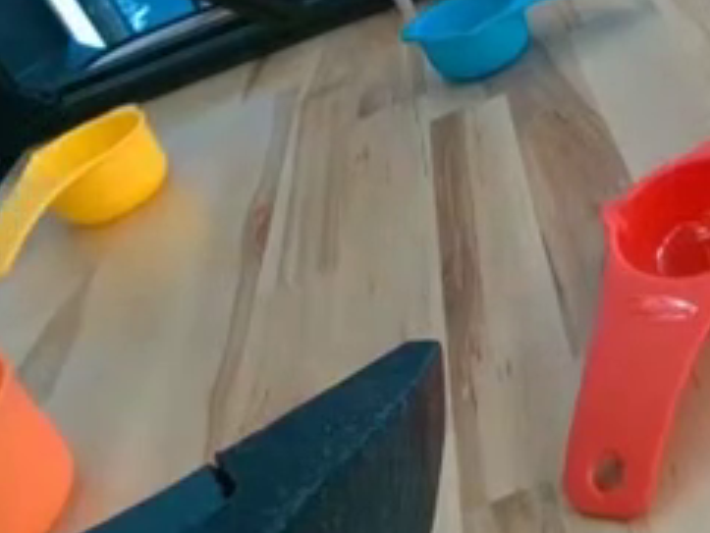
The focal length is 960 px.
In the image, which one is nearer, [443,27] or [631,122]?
[631,122]

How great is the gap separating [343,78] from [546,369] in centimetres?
35.9

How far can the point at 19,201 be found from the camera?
56.8cm

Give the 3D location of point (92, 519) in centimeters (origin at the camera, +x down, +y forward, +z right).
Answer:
(8.9, 37.5, -8.8)

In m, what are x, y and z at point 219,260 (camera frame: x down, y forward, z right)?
(-0.004, 0.498, -0.062)

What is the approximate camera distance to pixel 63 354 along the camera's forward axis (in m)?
0.490

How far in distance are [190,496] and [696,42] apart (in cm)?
44.9

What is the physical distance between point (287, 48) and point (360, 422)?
67.8 cm

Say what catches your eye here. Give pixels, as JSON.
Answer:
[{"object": "red-pink cup", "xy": [670, 272]}]

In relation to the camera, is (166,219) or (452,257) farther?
(166,219)

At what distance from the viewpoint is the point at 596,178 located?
0.403 meters

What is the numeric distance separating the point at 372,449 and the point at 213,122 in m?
0.603

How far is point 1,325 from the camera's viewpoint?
54.8cm

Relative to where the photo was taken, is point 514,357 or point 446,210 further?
point 446,210

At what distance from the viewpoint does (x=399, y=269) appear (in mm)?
416

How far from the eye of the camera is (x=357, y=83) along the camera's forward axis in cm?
61.5

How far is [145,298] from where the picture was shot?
50.0cm

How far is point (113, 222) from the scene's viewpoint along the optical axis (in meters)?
0.597
